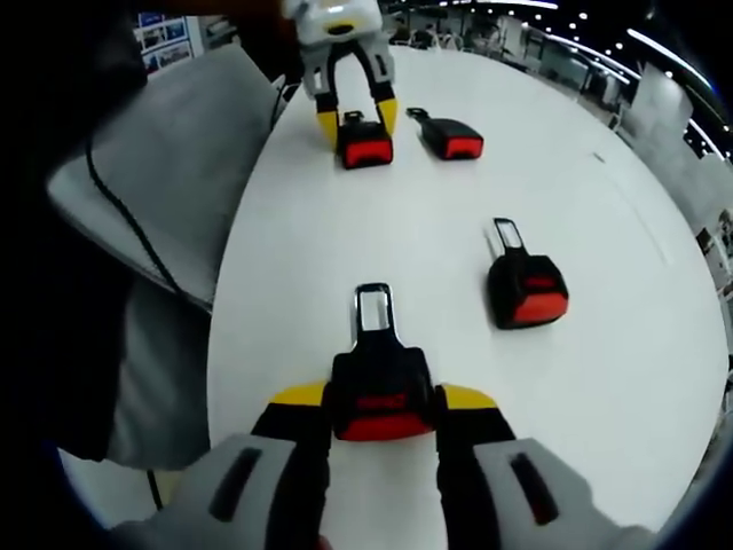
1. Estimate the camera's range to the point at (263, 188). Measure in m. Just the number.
0.216
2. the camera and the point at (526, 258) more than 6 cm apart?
yes
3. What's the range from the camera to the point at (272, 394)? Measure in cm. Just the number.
12.3
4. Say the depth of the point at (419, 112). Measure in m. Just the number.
0.288
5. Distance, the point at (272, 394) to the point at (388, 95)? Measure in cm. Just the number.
27.9
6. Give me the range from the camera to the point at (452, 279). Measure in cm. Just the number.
15.9
